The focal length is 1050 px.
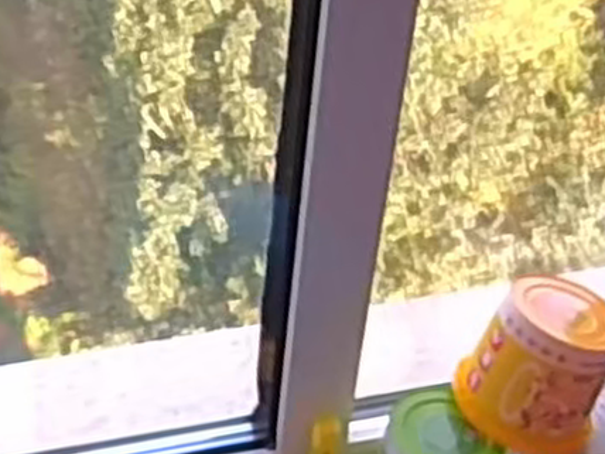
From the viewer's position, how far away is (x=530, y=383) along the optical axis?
1024 mm

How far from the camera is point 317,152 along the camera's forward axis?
0.911 m

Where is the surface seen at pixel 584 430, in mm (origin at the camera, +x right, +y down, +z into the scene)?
(273, 199, 1068)

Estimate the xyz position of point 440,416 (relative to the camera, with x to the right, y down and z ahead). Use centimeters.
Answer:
(13.6, 19.0, 108.2)

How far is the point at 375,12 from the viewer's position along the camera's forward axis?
834mm

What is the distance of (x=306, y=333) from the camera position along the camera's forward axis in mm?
1041

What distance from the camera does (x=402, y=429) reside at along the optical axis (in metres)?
1.066

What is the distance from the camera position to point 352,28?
840 millimetres

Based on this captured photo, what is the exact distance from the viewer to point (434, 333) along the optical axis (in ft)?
4.501

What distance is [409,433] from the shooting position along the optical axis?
1.063m

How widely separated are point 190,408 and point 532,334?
0.433 meters

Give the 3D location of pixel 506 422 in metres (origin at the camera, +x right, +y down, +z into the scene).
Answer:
(0.195, 0.189, 1.050)

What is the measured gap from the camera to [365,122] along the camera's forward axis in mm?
901
